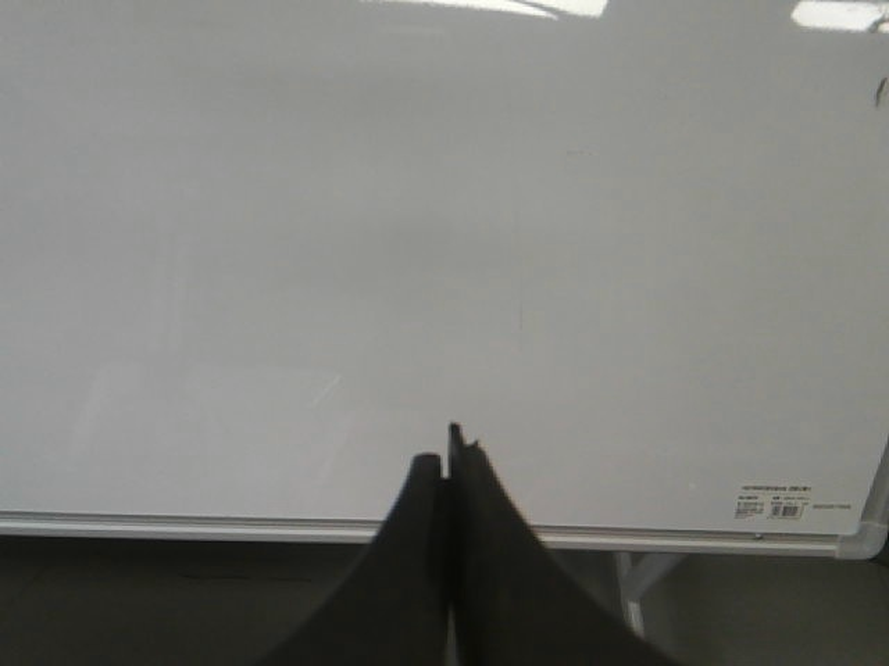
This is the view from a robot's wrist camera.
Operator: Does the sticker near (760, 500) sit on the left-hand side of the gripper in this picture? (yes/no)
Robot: No.
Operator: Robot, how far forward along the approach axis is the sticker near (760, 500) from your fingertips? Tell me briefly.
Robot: 26.3 centimeters from the fingertips.
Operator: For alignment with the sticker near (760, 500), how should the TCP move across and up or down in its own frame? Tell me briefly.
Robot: Move the gripper 20.0 centimeters right and 18.9 centimeters down.
